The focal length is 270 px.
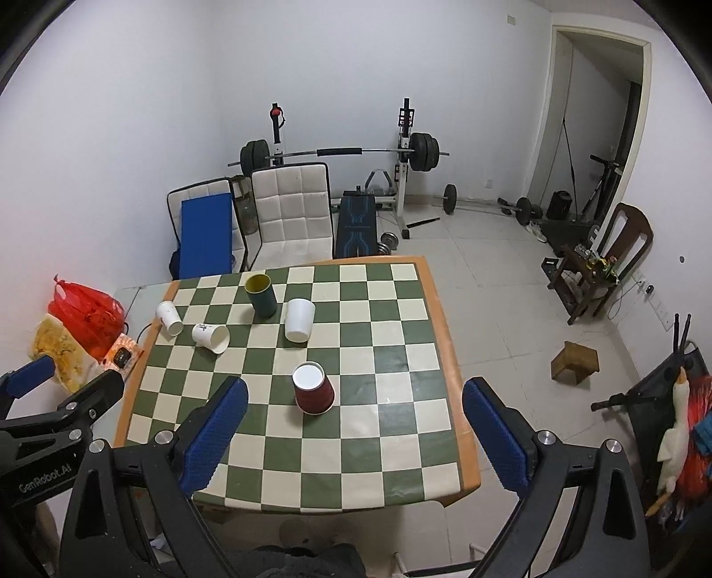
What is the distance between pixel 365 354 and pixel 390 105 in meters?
1.97

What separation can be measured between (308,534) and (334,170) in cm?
247.5

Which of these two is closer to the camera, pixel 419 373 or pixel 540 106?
pixel 419 373

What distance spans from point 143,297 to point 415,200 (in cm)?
235.8

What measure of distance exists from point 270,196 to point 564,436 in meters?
2.05

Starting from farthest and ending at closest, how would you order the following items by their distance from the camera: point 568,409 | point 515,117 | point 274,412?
1. point 515,117
2. point 568,409
3. point 274,412

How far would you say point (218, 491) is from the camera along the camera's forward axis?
45.2 cm

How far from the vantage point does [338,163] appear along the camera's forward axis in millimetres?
2084

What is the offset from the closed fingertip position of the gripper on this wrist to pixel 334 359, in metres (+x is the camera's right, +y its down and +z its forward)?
(-0.048, 0.111, 0.552)

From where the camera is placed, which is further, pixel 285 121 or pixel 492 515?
pixel 285 121

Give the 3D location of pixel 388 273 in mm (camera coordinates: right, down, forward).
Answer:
(113, -90, 878)

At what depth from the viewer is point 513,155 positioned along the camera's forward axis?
6.790 ft

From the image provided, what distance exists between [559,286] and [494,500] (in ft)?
5.53

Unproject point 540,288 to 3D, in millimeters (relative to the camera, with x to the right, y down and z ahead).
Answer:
(1477, -102, 1803)

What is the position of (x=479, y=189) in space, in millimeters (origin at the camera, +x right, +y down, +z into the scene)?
(1272, -1134, 2386)

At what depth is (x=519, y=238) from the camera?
222.1 centimetres

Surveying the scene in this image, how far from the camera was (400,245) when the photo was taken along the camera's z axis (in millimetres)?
2133

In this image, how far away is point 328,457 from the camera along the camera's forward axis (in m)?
0.52

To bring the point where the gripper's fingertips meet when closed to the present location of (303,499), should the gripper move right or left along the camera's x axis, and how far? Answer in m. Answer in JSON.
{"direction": "left", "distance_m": 0.105}

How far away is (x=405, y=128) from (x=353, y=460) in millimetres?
2080

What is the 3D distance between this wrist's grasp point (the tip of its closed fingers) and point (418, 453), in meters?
0.51

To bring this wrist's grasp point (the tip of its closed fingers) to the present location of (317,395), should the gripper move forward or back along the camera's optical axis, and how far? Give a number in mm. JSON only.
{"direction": "forward", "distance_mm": 417}

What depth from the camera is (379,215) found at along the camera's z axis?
7.873 ft

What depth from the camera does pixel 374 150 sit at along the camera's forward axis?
1.91 meters

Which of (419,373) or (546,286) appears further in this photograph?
(546,286)

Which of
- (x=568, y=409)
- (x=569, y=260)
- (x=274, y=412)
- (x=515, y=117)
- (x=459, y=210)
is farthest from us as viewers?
(x=459, y=210)

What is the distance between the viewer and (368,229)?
193.9 cm
